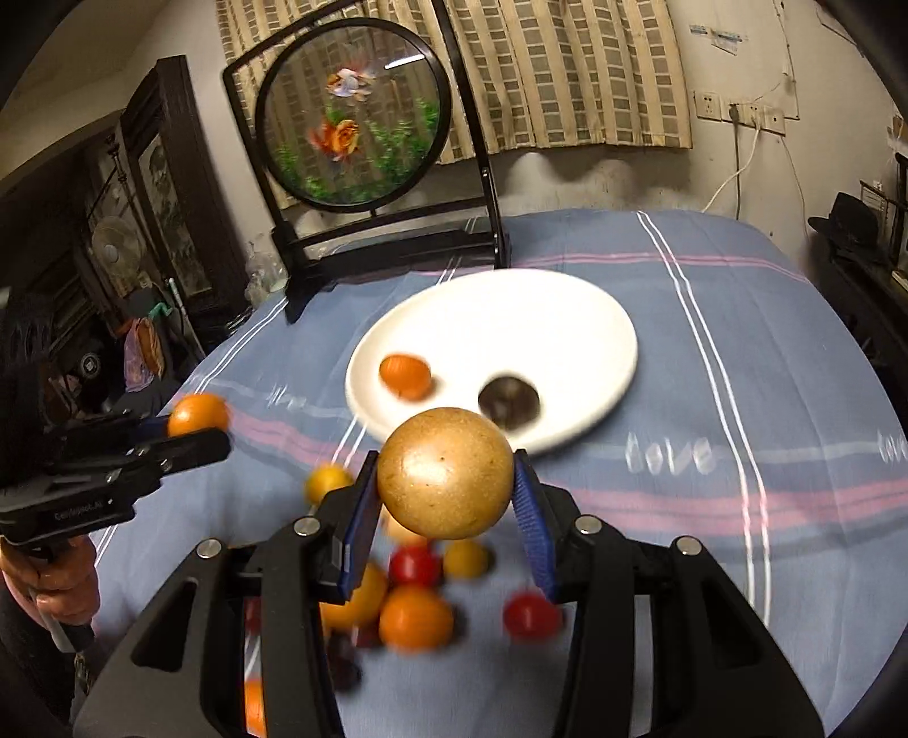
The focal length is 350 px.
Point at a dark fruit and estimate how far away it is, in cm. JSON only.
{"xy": [508, 400], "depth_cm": 24.1}
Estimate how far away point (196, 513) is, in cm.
25.5
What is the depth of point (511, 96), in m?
0.750
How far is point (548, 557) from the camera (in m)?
0.069
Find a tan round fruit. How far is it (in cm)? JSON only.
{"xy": [445, 473], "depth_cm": 9.7}
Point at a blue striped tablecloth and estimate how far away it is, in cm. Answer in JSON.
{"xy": [737, 397], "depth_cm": 20.2}
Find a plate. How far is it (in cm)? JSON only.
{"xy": [539, 318], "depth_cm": 34.3}
